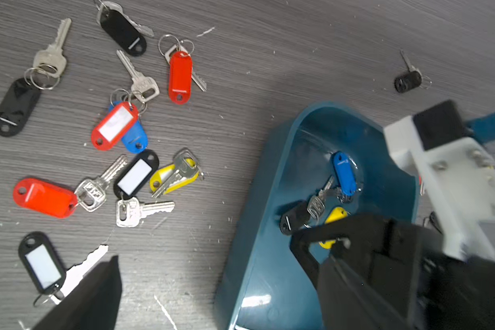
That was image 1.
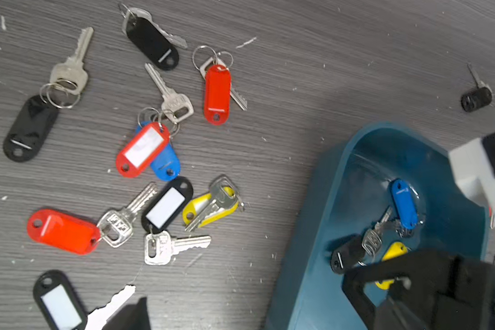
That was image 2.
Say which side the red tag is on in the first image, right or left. left
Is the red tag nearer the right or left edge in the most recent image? left
